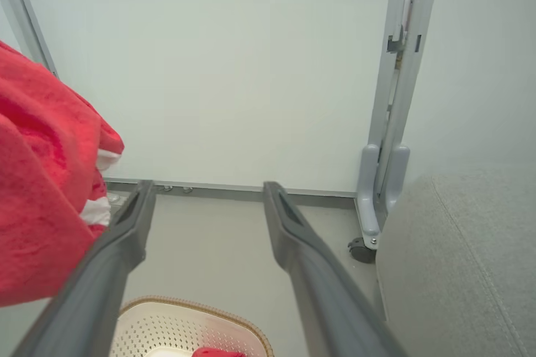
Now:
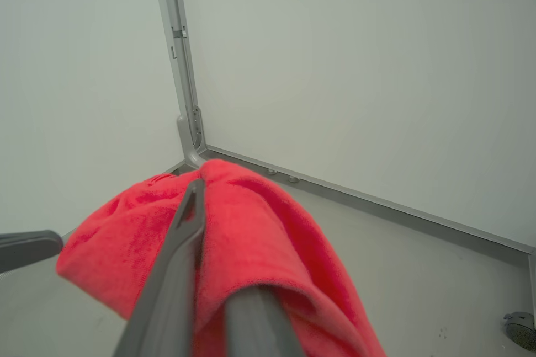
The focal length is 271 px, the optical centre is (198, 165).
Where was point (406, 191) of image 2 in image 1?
[267, 175]
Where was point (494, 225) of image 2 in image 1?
[327, 183]
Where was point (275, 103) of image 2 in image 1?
[154, 127]
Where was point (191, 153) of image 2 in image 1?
hidden
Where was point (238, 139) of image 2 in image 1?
[131, 165]
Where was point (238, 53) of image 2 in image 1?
[111, 89]
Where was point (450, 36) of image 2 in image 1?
[258, 58]
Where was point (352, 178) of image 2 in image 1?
[228, 175]
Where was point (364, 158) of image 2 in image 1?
[232, 157]
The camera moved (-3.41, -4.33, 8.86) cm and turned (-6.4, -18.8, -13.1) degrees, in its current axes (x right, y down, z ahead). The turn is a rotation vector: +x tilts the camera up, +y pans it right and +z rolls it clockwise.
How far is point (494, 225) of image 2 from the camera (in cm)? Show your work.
In image 1: (327, 183)
Lens distortion: too large to triangulate
Estimated depth ≈ 56.5 cm
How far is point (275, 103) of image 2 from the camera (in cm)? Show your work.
In image 1: (154, 127)
Lens distortion: small
Corrected for the turn = (154, 127) rotated by (6.4, 18.8, 13.1) degrees = (257, 96)
Parallax in x = 257 - 275 = -18 px
Pixels from centre = 257 - 198 = 59 px
Depth = (focal length · move right - pixels from centre · move ahead) / parallax = (271 · (-3.41) - 59 · 8.86) / (-18) = (-924.11 - 522.74) / (-18) = -1446.85 / (-18) = 80.4 cm
